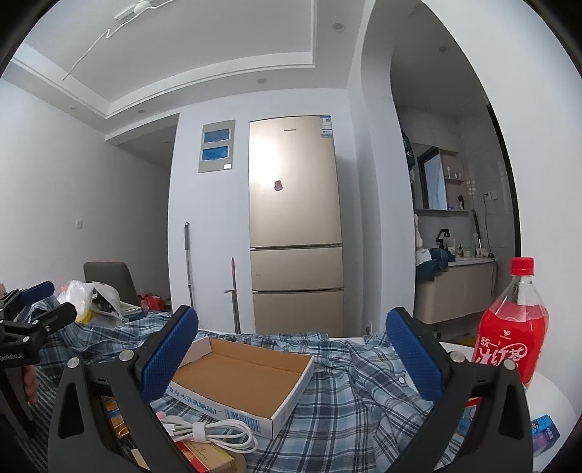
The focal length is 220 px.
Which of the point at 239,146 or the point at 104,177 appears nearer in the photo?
the point at 239,146

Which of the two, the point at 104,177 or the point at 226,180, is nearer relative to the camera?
the point at 226,180

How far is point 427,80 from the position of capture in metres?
1.259

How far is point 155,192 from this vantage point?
10.357 ft

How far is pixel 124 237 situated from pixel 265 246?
246.4 cm

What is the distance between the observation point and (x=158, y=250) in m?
3.191

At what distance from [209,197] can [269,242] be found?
0.894 m

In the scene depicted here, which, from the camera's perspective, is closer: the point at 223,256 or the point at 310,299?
the point at 310,299

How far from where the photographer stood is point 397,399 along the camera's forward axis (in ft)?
0.666

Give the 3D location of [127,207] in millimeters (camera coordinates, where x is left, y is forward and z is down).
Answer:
(2305, 2539, -502)

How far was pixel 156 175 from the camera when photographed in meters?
3.168

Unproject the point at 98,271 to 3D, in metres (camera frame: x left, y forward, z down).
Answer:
(1.064, 0.896, 0.159)

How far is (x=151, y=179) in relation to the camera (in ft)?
9.986

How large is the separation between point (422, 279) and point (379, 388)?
1.275 m

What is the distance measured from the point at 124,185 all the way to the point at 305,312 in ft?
9.792

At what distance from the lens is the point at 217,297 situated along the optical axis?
5.876ft

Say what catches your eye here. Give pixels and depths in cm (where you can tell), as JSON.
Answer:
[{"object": "blue plaid shirt", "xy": [349, 397], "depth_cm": 27.0}, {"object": "coiled white cable", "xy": [215, 433]}, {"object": "shallow cardboard box", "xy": [247, 378], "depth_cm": 34.1}, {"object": "red soda bottle", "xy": [513, 328]}]

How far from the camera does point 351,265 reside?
1.728 meters
